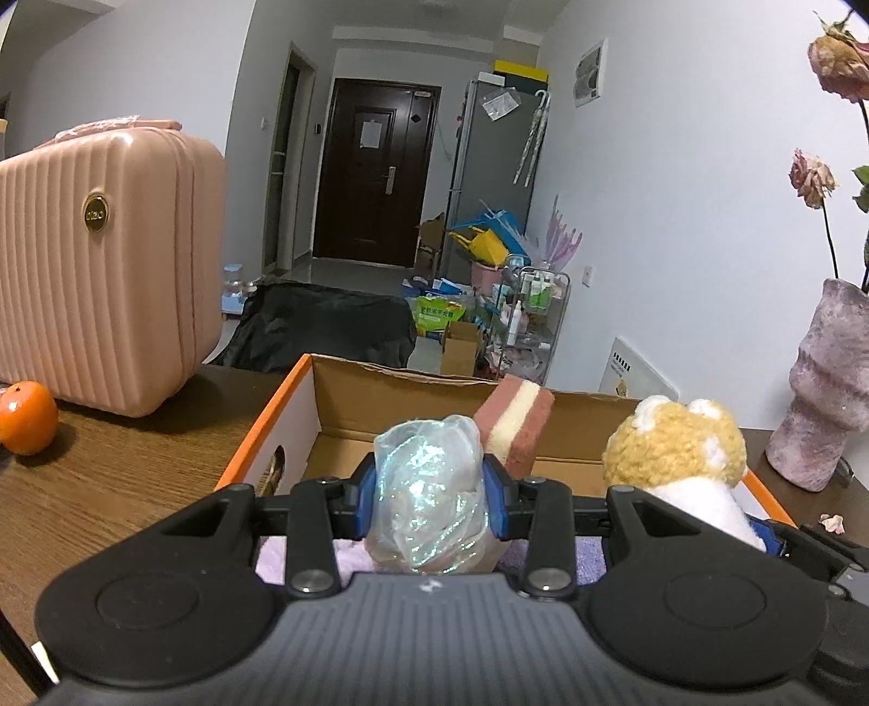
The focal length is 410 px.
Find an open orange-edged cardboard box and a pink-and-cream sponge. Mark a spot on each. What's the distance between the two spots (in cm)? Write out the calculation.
Open orange-edged cardboard box: at (272, 418), depth ~ 22.1 cm
Pink-and-cream sponge: at (514, 424), depth ~ 19.4 cm
Offset across the image ~ 13.2 cm
Depth offset = 22.1 - 19.4 = 2.7 cm
Total distance = sqrt(offset across the image**2 + depth offset**2) = sqrt(13.2**2 + 2.7**2) = 13.5 cm
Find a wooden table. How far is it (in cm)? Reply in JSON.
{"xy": [109, 489], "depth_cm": 21.3}
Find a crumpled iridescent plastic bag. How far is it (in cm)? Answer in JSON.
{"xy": [427, 489], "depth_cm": 12.5}
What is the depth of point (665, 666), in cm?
3.5
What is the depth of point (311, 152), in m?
3.818
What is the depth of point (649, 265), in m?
1.173
